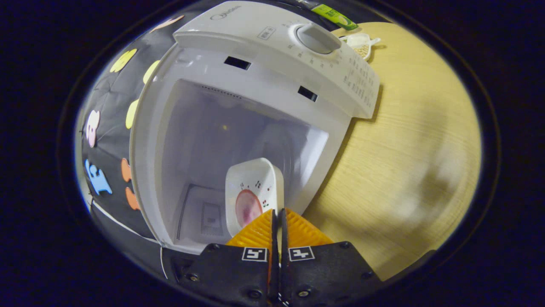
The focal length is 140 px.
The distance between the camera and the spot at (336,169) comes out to eighteen centimetres.
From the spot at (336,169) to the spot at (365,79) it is fifteen centimetres.
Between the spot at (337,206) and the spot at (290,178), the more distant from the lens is the spot at (290,178).
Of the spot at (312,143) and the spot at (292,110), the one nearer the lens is the spot at (292,110).
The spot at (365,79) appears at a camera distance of eleven centimetres.
